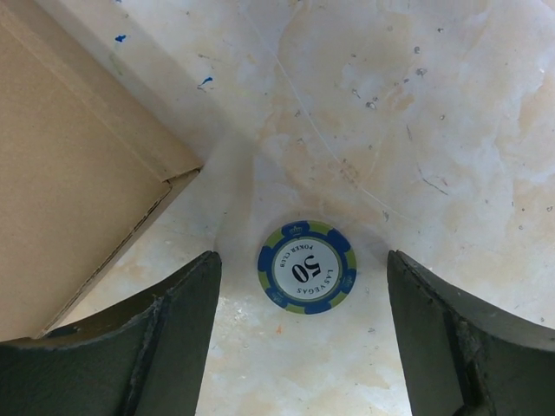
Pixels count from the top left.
How should the gripper move sideways to get away from the box at 62,166: to the left or to the right?

right

To reach the blue poker chip in this image, which way should the box at 62,166 go vertically?

down

The box at 62,166 stays put; if you carried the blue poker chip there, would you move it right or left across the image?

left

